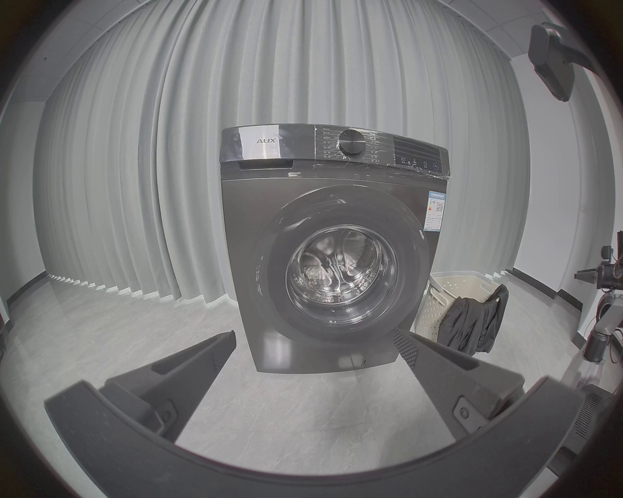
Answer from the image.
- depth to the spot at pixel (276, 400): 48.2 cm.
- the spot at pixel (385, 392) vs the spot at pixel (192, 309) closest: The spot at pixel (385, 392).
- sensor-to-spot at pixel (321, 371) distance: 58.7 cm.
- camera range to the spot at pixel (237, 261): 41.2 cm.
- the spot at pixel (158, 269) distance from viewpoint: 89.4 cm.
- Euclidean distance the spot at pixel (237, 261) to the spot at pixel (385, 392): 71.8 cm.
